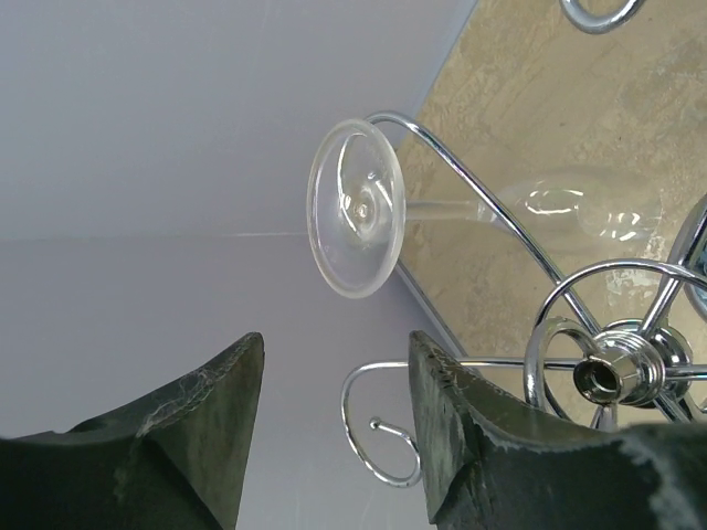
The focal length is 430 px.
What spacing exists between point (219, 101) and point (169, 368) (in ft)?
0.97

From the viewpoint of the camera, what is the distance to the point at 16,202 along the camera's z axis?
450 mm

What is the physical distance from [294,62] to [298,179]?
0.560 feet

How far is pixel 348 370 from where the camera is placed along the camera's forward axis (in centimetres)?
54.6

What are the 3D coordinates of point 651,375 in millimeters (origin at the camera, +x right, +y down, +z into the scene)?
(76, 28, 110)

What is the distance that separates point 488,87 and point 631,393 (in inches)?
18.69

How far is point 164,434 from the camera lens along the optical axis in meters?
0.07

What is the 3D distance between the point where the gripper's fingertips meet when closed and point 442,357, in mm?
45

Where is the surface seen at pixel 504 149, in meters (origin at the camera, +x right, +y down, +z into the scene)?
(0.169, -0.139, 0.499)

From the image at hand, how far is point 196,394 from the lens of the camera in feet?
0.30

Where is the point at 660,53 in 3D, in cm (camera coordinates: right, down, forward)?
(26.2, -18.7, 36.9)

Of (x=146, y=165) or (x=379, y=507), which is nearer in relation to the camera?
(x=379, y=507)

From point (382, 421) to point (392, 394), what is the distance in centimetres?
4.2

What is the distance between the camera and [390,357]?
1.932 ft

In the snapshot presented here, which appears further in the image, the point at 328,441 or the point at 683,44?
the point at 328,441

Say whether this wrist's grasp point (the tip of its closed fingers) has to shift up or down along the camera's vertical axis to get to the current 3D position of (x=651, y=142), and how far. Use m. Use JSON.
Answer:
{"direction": "up", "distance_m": 0.137}

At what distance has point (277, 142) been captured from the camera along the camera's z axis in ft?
1.81

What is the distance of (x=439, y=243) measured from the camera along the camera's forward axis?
1.948 ft

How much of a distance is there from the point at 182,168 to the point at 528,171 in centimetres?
40.4

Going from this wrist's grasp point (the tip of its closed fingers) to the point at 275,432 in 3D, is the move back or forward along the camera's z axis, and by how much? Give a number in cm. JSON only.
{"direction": "forward", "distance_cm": 30.3}

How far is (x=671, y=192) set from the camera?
372 mm

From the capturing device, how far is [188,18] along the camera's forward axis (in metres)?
0.40

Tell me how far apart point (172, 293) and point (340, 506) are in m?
0.31

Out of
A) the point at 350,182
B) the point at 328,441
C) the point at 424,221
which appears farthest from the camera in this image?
the point at 424,221

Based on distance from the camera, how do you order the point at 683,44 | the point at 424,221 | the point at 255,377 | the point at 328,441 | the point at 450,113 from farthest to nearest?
the point at 424,221
the point at 450,113
the point at 328,441
the point at 683,44
the point at 255,377

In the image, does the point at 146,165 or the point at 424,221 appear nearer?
the point at 146,165

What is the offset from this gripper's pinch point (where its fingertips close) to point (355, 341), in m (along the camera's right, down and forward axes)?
(0.003, 0.074, 0.435)
